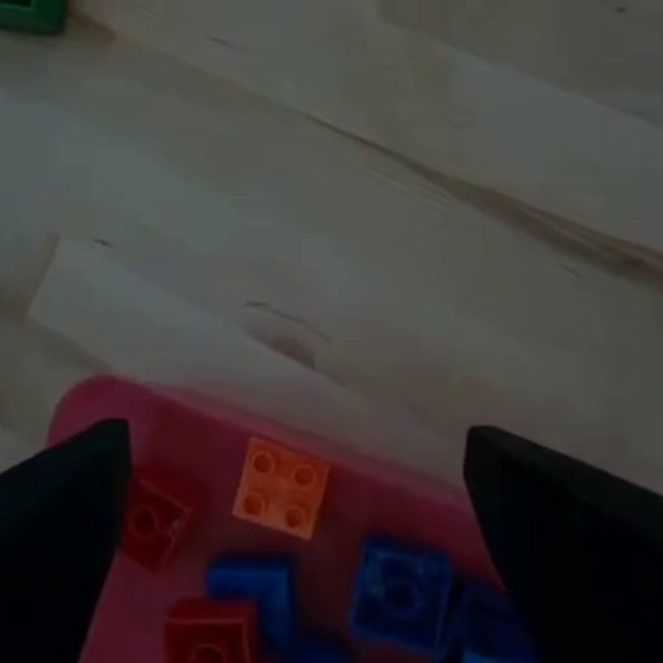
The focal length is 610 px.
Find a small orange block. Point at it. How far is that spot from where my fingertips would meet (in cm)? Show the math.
Where the fingertips would meet: at (306, 442), depth ≈ 10.9 cm
Small orange block: at (285, 475), depth ≈ 22.8 cm
Ahead = object depth - fingertip depth = 22.8 - 10.9 = 11.9 cm
Right of the fingertips ≈ 0.4 cm
Down from the fingertips ≈ 3.3 cm
Total distance = sqrt(ahead^2 + right^2 + down^2) = sqrt(11.9^2 + 0.4^2 + 3.3^2) = 12.4 cm
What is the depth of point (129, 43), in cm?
27.0
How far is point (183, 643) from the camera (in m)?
0.218
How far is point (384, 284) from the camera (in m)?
0.241
